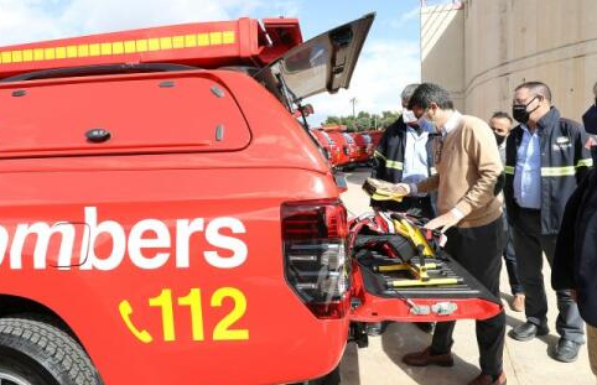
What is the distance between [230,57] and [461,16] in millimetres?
25296

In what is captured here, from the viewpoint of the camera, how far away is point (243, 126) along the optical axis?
202cm

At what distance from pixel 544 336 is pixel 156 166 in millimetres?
3510

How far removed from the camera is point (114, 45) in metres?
2.80

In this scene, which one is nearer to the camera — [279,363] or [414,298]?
[279,363]

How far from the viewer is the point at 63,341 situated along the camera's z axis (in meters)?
1.94

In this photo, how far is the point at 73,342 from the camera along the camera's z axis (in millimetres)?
1970

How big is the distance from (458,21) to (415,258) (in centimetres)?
2532

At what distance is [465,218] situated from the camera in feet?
10.1

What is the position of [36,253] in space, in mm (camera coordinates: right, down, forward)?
(-1068, 247, 1883)

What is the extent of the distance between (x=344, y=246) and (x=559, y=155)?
253cm

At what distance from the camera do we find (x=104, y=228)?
188 centimetres

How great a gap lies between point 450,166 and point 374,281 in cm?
101

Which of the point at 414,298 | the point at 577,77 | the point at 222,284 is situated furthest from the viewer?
the point at 577,77

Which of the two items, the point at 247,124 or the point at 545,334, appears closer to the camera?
the point at 247,124

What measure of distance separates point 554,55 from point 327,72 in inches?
454

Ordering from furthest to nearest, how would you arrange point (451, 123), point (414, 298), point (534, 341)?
point (534, 341)
point (451, 123)
point (414, 298)

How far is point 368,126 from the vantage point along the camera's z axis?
5205 cm

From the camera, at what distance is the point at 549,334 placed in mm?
3946

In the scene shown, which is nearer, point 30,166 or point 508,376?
point 30,166

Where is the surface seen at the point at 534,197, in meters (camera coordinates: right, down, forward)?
(1.88, 0.04, 3.80)

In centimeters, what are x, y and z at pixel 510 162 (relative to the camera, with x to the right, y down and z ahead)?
(179, -25, 401)

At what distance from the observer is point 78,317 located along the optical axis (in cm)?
190
